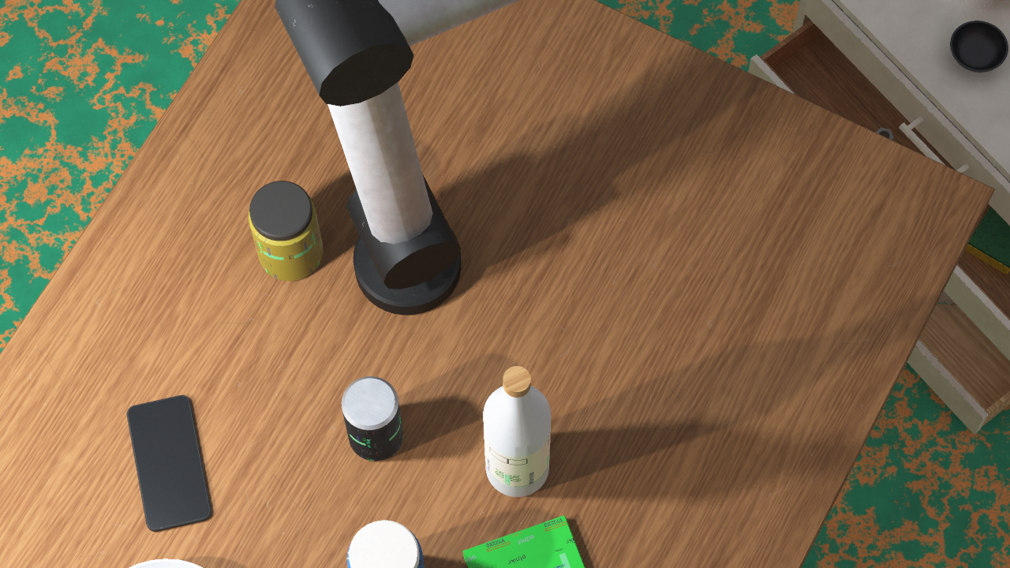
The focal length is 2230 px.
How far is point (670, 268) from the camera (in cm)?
276.7
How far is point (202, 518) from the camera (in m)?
2.638
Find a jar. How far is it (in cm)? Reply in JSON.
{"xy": [286, 230], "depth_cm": 264.5}
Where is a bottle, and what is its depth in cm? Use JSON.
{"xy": [517, 435], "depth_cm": 247.0}
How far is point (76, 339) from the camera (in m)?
2.736
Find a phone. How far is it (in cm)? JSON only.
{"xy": [169, 463], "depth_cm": 266.5}
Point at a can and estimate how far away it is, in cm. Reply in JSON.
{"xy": [372, 418], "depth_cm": 256.4}
